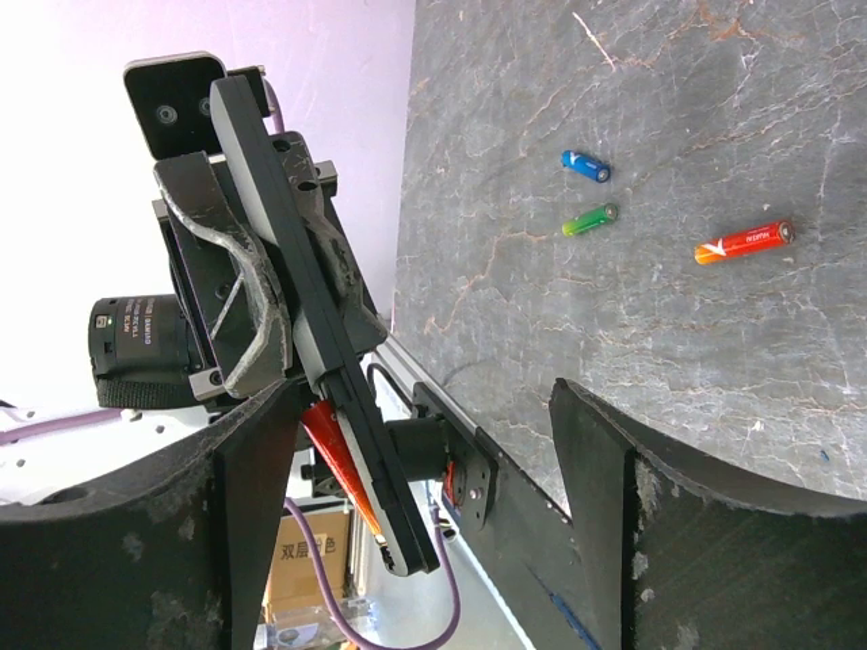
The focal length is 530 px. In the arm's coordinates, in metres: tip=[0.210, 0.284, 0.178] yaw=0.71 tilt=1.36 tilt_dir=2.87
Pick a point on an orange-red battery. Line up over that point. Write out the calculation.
Orange-red battery: at (772, 236)
Spot straight below the gripper: (423, 390)
Error right in the picture ≈ -0.007 m (measured in the arm's xy plane; from this camera angle, the point appears right of the landing spot)
Error up in the picture ≈ 0.059 m
Picture right, in the arm's axes = (cos(yaw), sin(yaw)) = (cos(0.71), sin(0.71)) = (0.758, 0.652)
Picture up, in the arm's axes = (-sin(yaw), cos(yaw)) = (-0.652, 0.758)
Move = error right × picture right + error up × picture up = -0.007 × (0.758, 0.652) + 0.059 × (-0.652, 0.758) = (-0.044, 0.040) m
Goal = tip + move = (0.210, 0.284) + (-0.044, 0.040) = (0.166, 0.324) m
Length of the move = √((-0.044)² + 0.040²) = 0.059 m
Lined up to begin with (within 0.02 m)? 0.059 ≥ 0.02, so no
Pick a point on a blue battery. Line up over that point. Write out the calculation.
Blue battery: at (579, 163)
Spot straight below the gripper: (423, 390)
Error right in the picture ≈ -0.128 m (measured in the arm's xy plane; from this camera angle, the point appears right of the landing spot)
Error up in the picture ≈ 0.133 m
Picture right, in the arm's axes = (cos(yaw), sin(yaw)) = (cos(0.71), sin(0.71)) = (0.758, 0.652)
Picture up, in the arm's axes = (-sin(yaw), cos(yaw)) = (-0.652, 0.758)
Move = error right × picture right + error up × picture up = -0.128 × (0.758, 0.652) + 0.133 × (-0.652, 0.758) = (-0.184, 0.017) m
Goal = tip + move = (0.210, 0.284) + (-0.184, 0.017) = (0.026, 0.301) m
Length of the move = √((-0.184)² + 0.017²) = 0.185 m
Lined up to begin with (within 0.02 m)? 0.185 ≥ 0.02, so no
